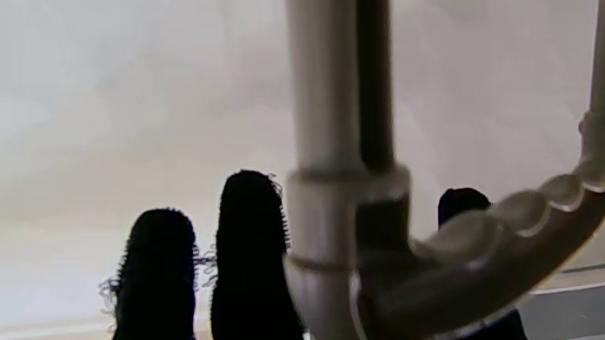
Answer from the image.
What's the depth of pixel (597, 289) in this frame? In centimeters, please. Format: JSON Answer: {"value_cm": 35.8}
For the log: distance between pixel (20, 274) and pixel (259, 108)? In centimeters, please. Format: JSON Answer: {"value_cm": 16.8}
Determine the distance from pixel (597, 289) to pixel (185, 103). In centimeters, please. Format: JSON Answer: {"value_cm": 33.8}
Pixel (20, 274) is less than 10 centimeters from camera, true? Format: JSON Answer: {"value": false}
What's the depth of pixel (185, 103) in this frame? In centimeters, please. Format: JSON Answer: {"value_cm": 28.4}
